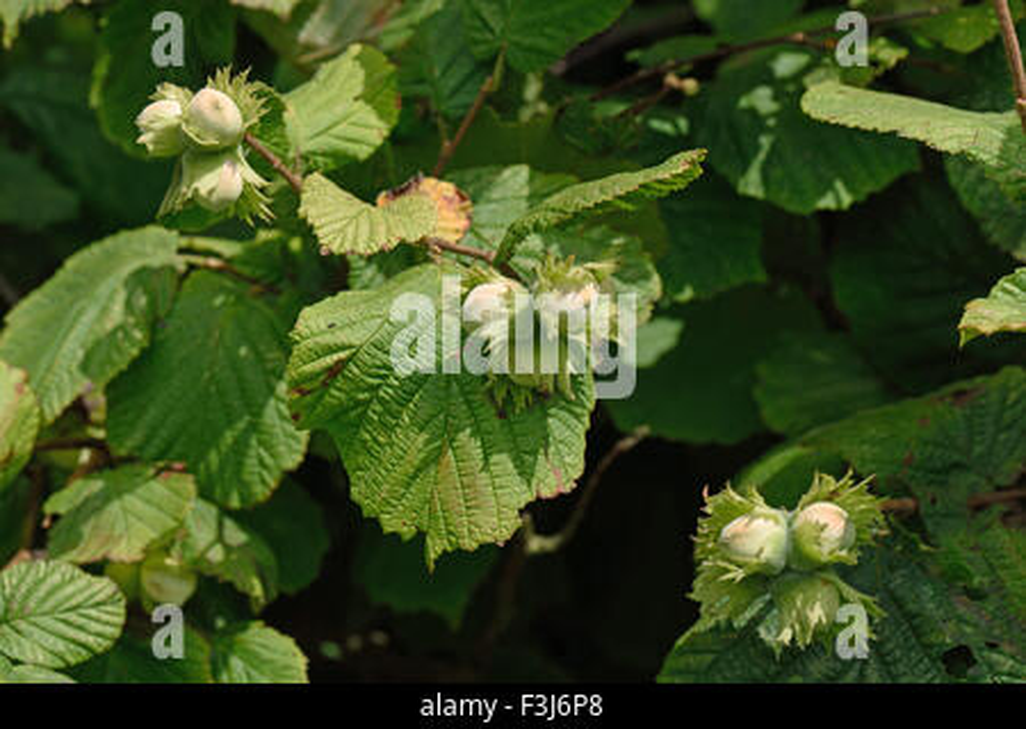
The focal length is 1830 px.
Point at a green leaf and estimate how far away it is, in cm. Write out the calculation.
Position in the image: (427, 422)
Endpoints: (297, 324), (532, 500)
Size in pixels = √((532 - 297)² + (500 - 324)²) = 294 px
Physical size ≈ 6.5 cm
Distance from the camera = focal length × physical size / size in pixels = 1830 × 6.5 / 294 = 40.5 cm
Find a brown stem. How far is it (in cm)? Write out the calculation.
Position in the image: (468, 119)
Endpoints: (434, 176), (505, 55)
Size in pixels = √((505 - 434)² + (176 - 55)²) = 140 px
Physical size ≈ 3.5 cm
Distance from the camera = focal length × physical size / size in pixels = 1830 × 3.5 / 140 = 45.8 cm
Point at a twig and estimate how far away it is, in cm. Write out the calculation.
Position in the image: (584, 497)
Endpoints: (536, 554), (644, 427)
Size in pixels = √((644 - 536)² + (554 - 427)²) = 167 px
Physical size ≈ 4.9 cm
Distance from the camera = focal length × physical size / size in pixels = 1830 × 4.9 / 167 = 53.7 cm
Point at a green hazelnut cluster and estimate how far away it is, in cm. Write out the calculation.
Position in the image: (783, 559)
Endpoints: (696, 600), (881, 513)
Size in pixels = √((881 - 696)² + (600 - 513)²) = 204 px
Physical size ≈ 4.4 cm
Distance from the camera = focal length × physical size / size in pixels = 1830 × 4.4 / 204 = 39.5 cm
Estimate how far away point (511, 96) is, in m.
0.491
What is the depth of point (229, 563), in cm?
46.8
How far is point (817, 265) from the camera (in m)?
0.565
